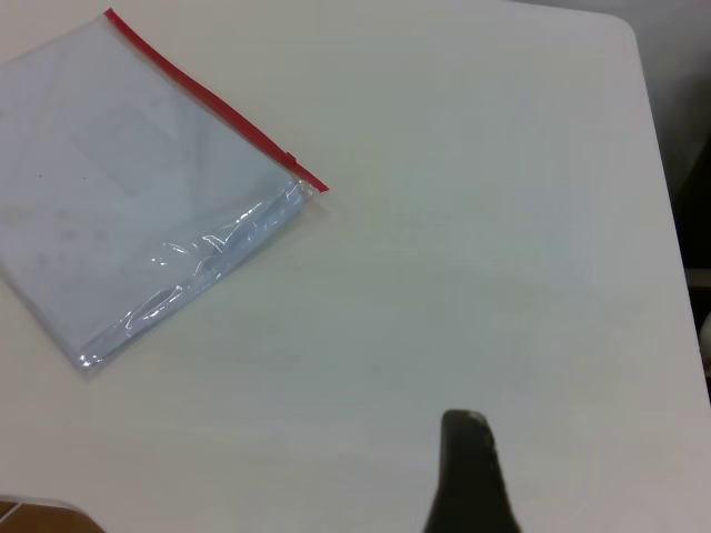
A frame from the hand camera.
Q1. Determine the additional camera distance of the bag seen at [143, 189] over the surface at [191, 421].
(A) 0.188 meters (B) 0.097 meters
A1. B

